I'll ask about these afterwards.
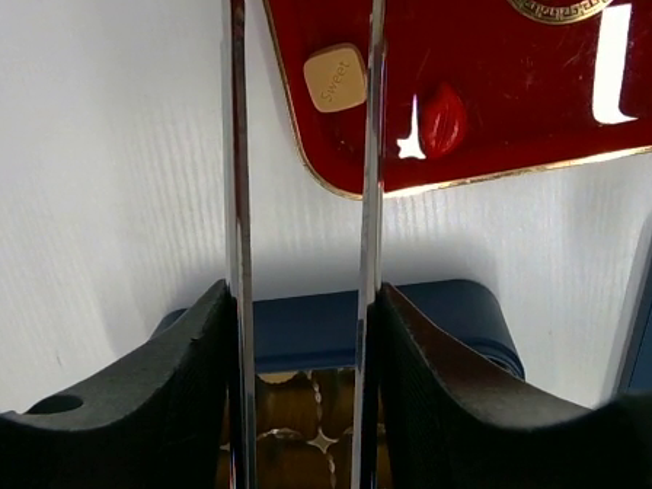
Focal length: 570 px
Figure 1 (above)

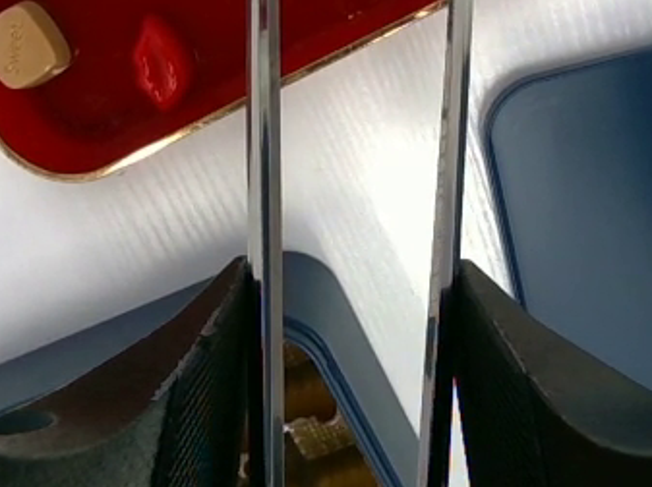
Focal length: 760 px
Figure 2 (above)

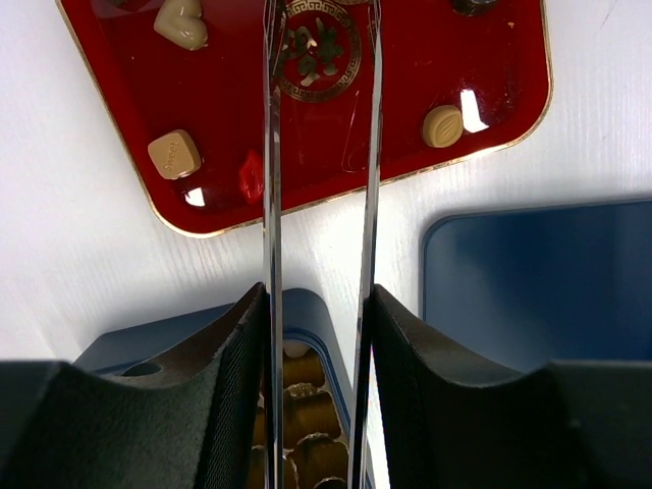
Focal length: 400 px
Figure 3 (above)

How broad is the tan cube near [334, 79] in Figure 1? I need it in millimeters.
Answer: Approx. 24 mm.
